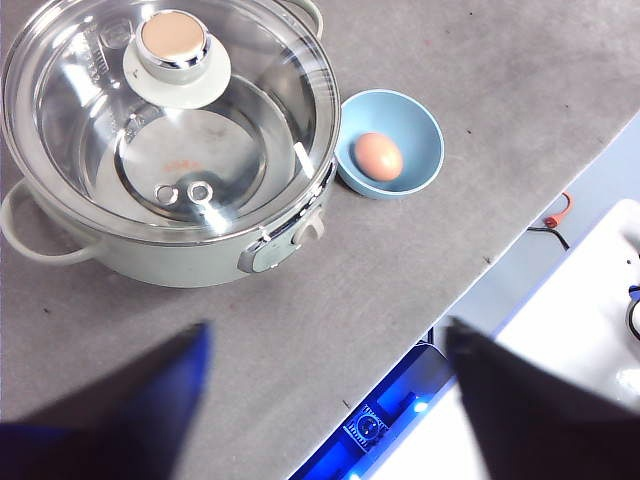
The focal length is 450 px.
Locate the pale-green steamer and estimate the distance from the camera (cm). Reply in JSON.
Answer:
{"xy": [151, 262], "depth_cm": 33.7}

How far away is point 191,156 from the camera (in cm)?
44.3

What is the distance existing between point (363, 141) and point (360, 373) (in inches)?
9.48

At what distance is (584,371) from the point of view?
502 mm

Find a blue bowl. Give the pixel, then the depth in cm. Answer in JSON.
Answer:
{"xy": [425, 124], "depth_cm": 47.4}

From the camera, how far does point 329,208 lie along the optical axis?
487mm

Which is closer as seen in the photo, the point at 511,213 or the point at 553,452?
the point at 553,452

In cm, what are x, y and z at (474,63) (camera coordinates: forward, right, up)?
(58.7, 18.9, 22.8)

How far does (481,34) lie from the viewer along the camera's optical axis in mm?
605

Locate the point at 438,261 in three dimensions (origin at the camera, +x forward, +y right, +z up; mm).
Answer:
(490, 120, -23)

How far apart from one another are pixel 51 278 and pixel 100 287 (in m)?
0.043

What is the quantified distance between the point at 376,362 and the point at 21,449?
0.403m

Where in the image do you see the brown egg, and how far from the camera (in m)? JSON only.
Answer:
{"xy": [379, 156], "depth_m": 0.480}

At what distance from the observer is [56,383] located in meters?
0.391

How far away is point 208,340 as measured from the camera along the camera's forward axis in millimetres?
424

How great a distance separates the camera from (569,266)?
0.553 m

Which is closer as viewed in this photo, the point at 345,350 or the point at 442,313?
the point at 345,350

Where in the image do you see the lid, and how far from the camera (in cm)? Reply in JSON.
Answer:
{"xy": [251, 90], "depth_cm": 45.6}

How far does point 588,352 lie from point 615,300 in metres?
0.079

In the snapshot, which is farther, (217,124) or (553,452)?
(217,124)

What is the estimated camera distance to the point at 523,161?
0.550m
